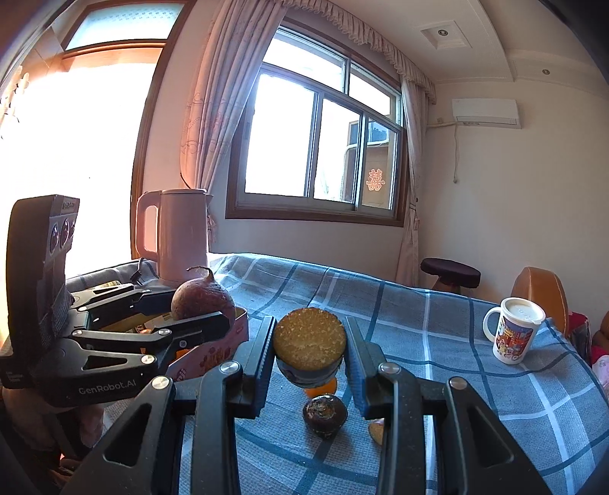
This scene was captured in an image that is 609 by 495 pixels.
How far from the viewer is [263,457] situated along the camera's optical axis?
0.496ft

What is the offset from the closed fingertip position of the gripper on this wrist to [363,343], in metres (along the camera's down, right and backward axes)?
(-0.001, 0.023, 0.034)

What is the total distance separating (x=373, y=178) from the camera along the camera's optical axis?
6.932ft

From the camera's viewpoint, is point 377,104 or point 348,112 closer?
point 348,112

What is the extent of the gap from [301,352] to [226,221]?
4.189 ft

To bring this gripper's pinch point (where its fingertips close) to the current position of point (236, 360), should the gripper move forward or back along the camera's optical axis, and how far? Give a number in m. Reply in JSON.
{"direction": "back", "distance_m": 0.044}

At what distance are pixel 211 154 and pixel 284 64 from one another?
0.97m

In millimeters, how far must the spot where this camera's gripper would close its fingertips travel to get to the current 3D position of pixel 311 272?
411

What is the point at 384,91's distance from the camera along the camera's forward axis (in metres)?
1.93

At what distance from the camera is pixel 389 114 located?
2093 mm

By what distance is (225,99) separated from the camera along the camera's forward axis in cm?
94.0

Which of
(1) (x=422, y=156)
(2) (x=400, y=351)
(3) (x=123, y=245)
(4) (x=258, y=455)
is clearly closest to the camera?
(4) (x=258, y=455)

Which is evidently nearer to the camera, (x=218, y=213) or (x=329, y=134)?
(x=218, y=213)

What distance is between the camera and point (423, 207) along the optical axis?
2.41 meters

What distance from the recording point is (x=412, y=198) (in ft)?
7.37

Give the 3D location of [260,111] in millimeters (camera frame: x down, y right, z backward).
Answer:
(-976, -302, -1264)

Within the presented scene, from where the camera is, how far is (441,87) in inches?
73.67

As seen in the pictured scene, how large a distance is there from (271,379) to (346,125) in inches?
78.95

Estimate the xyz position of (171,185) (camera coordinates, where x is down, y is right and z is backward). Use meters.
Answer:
(-0.400, -0.708, -1.025)

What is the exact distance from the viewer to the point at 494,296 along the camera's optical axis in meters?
1.78

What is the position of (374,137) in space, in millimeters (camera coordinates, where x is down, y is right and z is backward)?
(-1216, 653, -1979)

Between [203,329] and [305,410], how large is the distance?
5.27 inches

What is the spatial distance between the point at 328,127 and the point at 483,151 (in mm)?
1675

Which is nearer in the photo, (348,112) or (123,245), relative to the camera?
(123,245)

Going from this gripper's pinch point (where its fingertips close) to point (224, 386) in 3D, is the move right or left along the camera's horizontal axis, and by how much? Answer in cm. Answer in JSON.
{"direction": "left", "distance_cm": 2.9}

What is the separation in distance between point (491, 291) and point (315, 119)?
2274 mm

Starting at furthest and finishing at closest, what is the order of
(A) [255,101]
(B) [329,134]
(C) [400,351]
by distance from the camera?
(B) [329,134] → (A) [255,101] → (C) [400,351]
